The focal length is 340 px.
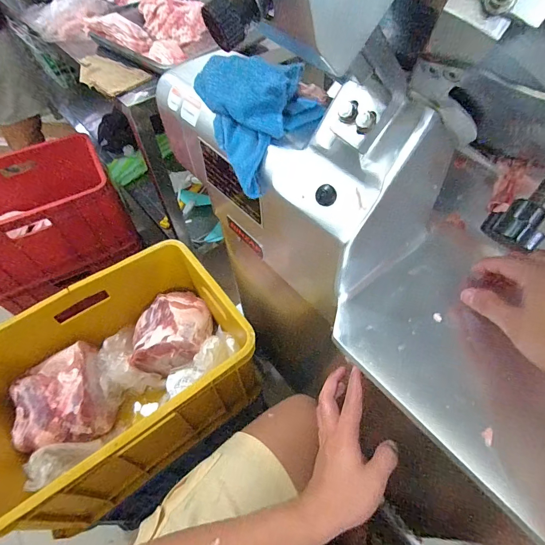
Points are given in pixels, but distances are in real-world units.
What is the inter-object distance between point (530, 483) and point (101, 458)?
1.864ft

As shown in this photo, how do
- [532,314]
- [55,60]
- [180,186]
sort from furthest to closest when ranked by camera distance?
[55,60] → [180,186] → [532,314]

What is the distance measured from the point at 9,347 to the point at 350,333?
0.724m

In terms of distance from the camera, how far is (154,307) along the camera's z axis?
812 millimetres

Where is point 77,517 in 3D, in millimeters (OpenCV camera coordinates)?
(-376, 471, 651)

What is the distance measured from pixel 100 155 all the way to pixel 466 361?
1705mm

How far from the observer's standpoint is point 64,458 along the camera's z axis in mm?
689

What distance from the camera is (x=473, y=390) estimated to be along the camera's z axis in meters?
0.315

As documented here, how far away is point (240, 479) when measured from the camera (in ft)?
1.585

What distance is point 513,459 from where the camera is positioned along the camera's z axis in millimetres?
324

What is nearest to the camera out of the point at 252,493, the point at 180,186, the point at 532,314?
the point at 532,314

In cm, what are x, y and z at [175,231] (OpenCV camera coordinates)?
(-30.4, -13.1, 106.7)

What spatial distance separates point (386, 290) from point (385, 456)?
7.04 inches

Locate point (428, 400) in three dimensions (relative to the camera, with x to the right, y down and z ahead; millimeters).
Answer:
(142, 116, 309)

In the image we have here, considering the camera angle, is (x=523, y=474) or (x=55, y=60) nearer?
(x=523, y=474)

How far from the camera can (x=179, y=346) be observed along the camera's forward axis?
0.757 metres

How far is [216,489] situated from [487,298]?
42.9 centimetres

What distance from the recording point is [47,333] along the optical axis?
29.33 inches

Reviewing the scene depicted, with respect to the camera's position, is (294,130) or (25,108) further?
(25,108)

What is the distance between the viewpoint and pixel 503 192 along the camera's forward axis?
407 millimetres

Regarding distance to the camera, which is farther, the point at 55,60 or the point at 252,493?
the point at 55,60

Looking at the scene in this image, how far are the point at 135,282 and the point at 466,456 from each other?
0.761 metres

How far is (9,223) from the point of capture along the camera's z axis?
39.64 inches
